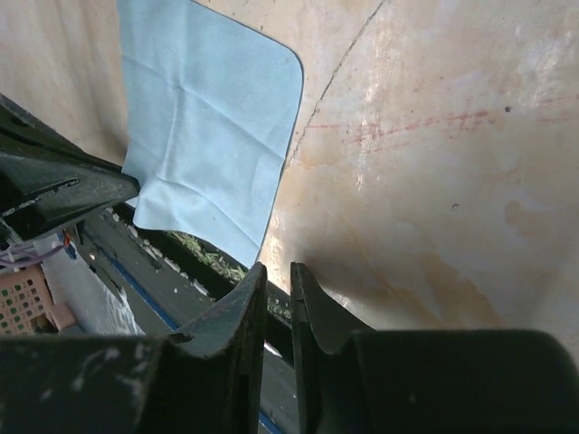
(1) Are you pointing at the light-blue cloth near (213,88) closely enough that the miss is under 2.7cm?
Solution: no
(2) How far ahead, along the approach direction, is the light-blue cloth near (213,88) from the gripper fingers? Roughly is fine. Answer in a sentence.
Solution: The light-blue cloth near (213,88) lies ahead of the gripper tips, along the gripper axis, by 6cm.
